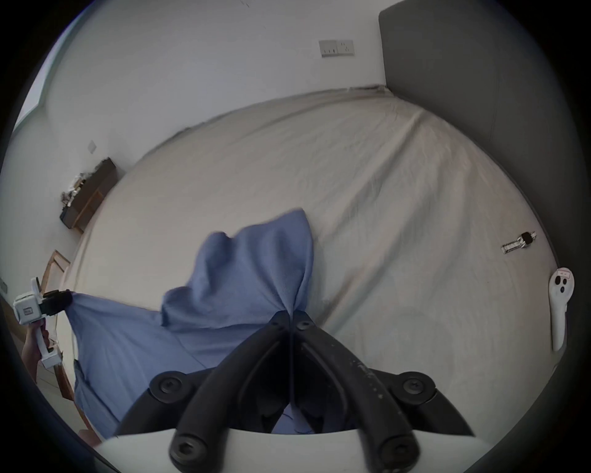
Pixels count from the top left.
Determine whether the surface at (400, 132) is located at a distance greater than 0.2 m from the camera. yes
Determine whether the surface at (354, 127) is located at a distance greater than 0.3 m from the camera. yes
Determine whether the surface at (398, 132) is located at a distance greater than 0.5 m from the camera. no
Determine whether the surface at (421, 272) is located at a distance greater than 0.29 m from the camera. no
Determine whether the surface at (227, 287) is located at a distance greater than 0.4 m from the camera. no
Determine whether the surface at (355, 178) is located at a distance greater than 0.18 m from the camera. yes
